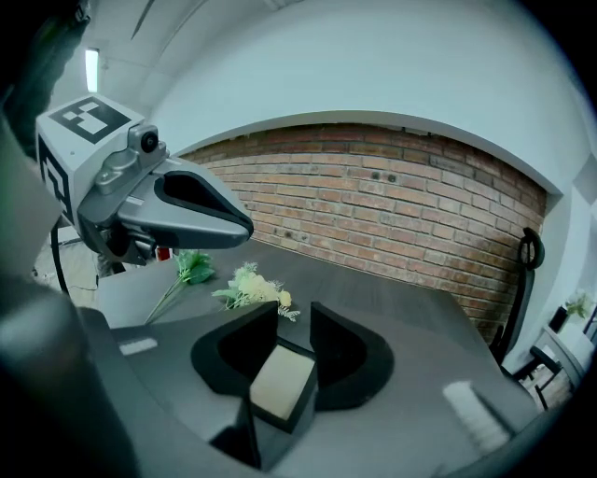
Would the spot at pixel (381, 291) be more than 32cm from the camera in this shot?
yes
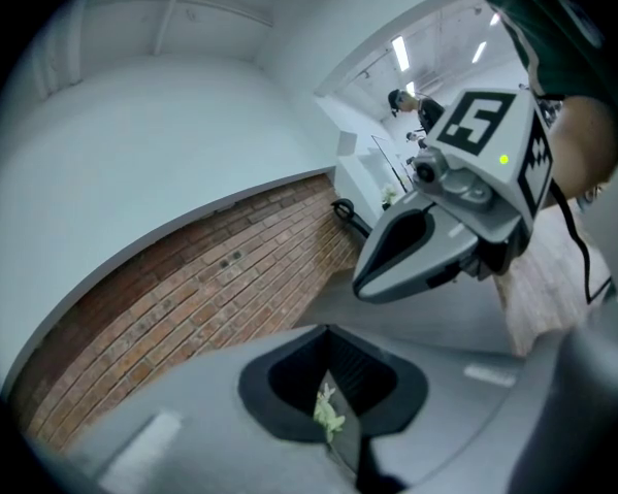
Would the spot at pixel (273, 220) be more than 40cm from the camera in this shot?
yes
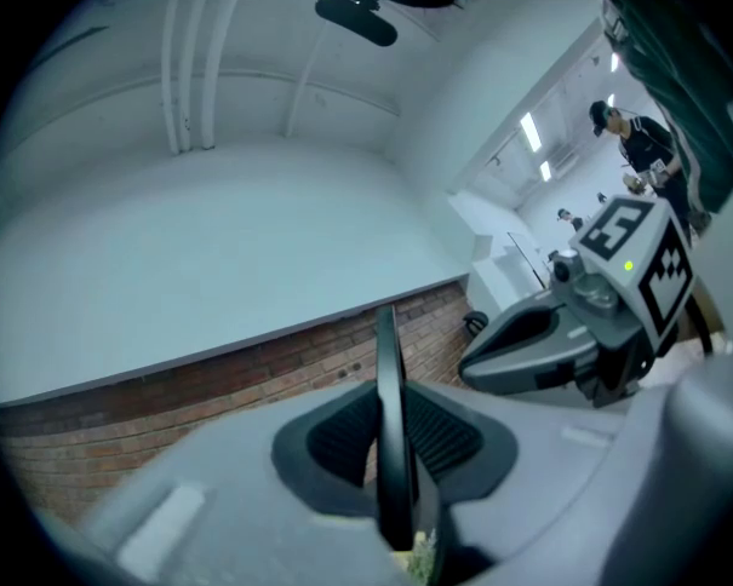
Would the spot at pixel (253, 193) be more than 55cm from the camera in this shot?
yes
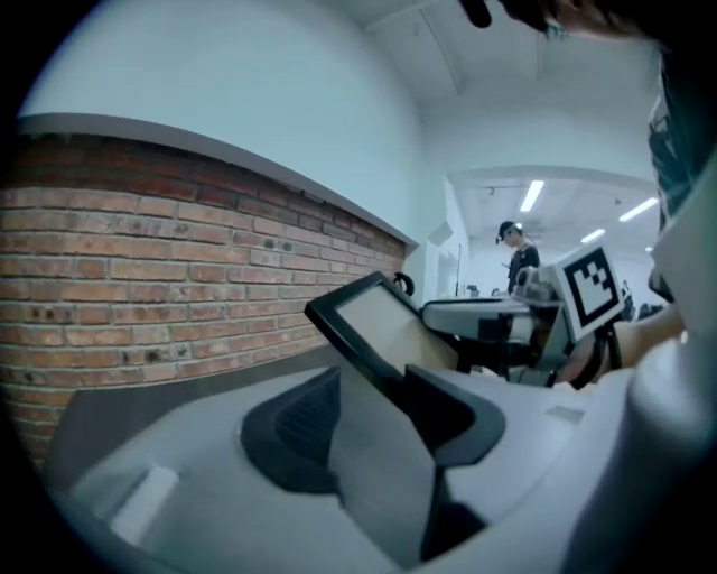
Would the spot at pixel (505, 216) be more than 800cm from the camera in this shot?
no
